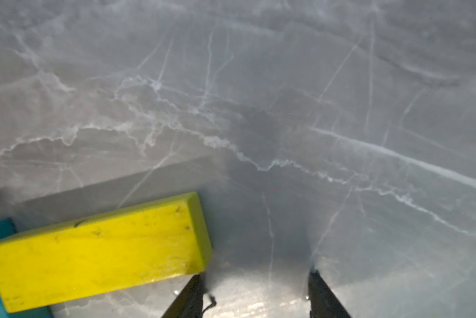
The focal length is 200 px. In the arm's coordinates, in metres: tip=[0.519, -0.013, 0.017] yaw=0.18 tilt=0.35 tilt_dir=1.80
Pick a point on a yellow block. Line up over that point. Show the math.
Yellow block: pixel (96, 251)
Where the gripper would land: (257, 282)
Error right in the image ≈ -0.067 m
Error up in the image ≈ 0.021 m
Image right, in the arm's axes = (cos(yaw), sin(yaw)) = (cos(0.18), sin(0.18)) = (0.984, 0.179)
Image up, in the arm's axes = (-sin(yaw), cos(yaw)) = (-0.179, 0.984)
Move = error right · image right + error up · image up = -0.067 · (0.984, 0.179) + 0.021 · (-0.179, 0.984) = (-0.070, 0.009) m
Target = tip + move = (0.519, -0.013) + (-0.070, 0.009) = (0.449, -0.004) m
Length of the move = √((-0.070)² + 0.009²) = 0.071 m
Already lined up (within 0.02 m)? 0.071 ≥ 0.02, so no
